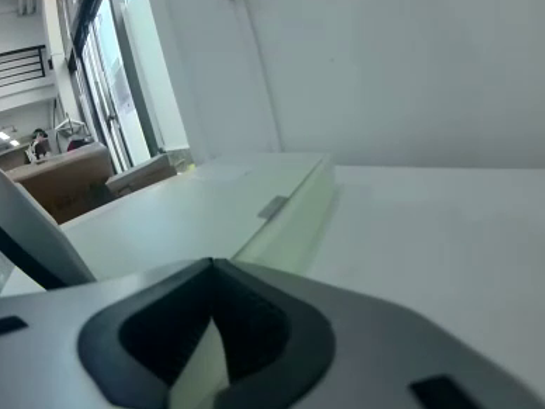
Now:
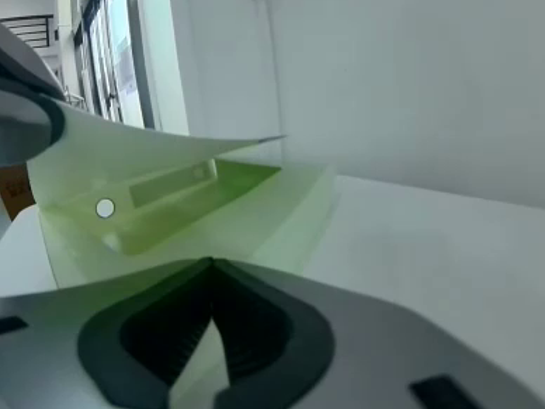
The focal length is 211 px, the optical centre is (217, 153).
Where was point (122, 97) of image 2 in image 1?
[122, 117]
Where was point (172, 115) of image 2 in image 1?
[170, 128]
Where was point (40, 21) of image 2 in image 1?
[32, 53]
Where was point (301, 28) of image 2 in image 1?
[282, 25]
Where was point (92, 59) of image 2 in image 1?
[87, 84]
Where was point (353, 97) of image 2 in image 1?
[343, 85]
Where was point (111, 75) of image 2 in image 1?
[108, 97]
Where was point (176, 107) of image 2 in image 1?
[173, 119]
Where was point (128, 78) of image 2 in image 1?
[125, 97]
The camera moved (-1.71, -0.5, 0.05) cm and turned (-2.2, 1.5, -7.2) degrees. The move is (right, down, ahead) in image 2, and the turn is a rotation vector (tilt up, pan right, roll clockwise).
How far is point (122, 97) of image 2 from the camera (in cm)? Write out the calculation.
In image 1: (122, 117)
Lens distortion: small
Corrected for the turn = (122, 117) rotated by (2.2, -1.5, 7.2) degrees = (120, 96)
Disparity in x = 120 - 122 = -2 px, too small to triangulate
Depth ~ 210.1 cm
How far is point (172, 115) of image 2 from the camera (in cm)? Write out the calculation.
In image 1: (170, 128)
Lens distortion: small
Corrected for the turn = (170, 128) rotated by (2.2, -1.5, 7.2) degrees = (168, 113)
Disparity in x = 168 - 172 = -4 px, too small to triangulate
Depth ~ 153.6 cm
